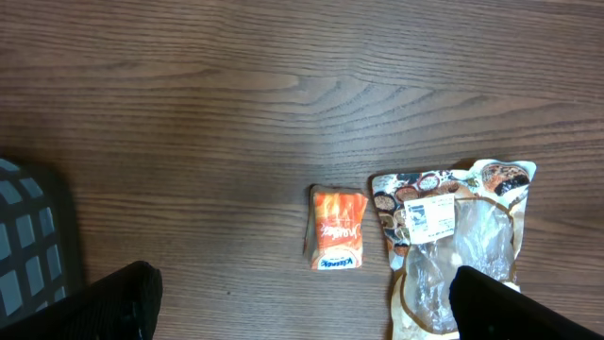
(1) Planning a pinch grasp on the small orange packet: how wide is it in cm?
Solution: ~5.3 cm
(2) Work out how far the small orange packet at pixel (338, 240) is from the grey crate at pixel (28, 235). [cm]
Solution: ~24.3 cm
